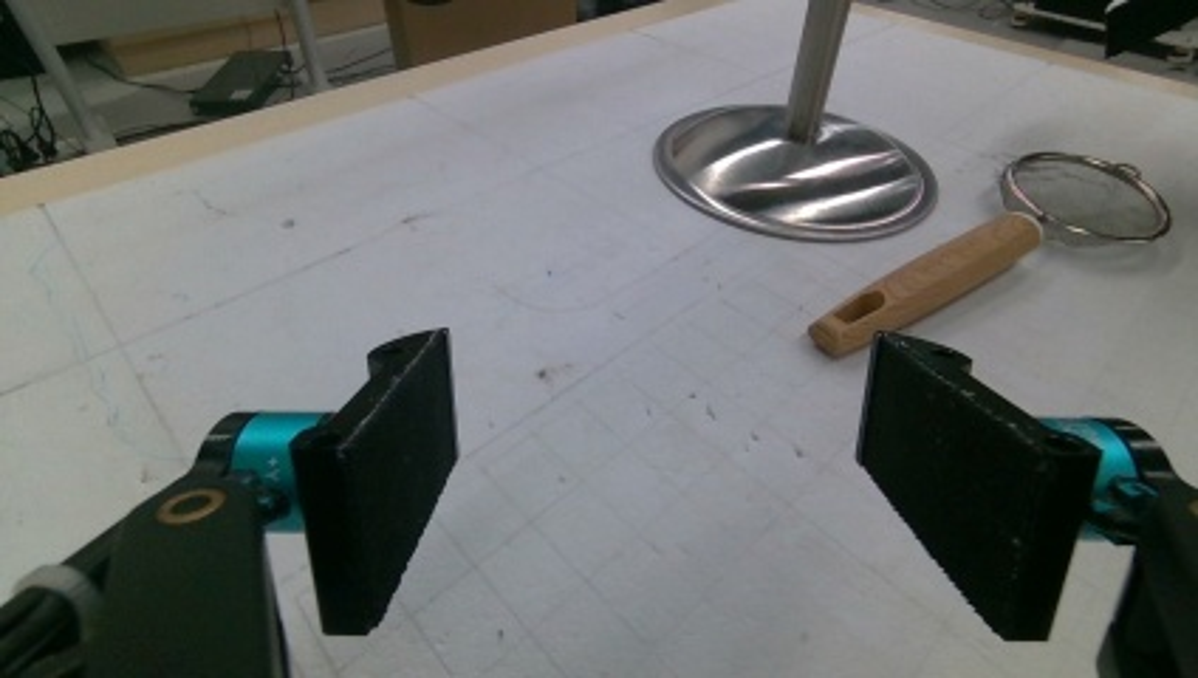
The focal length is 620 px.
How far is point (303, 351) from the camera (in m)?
0.224
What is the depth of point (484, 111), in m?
0.381
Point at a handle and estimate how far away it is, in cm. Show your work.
Location: (936, 275)
Opposite edges: (913, 260), (938, 307)
Apparent span = sqrt((938 - 913)**2 + (307 - 260)**2) = 53 px
Real span ~ 2.1 cm
Depth = focal length * real span / apparent span = 620 * 2.1 / 53 = 24.6 cm
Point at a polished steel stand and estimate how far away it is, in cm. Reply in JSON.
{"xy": [786, 170], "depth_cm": 31.6}
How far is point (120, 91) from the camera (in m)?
1.933
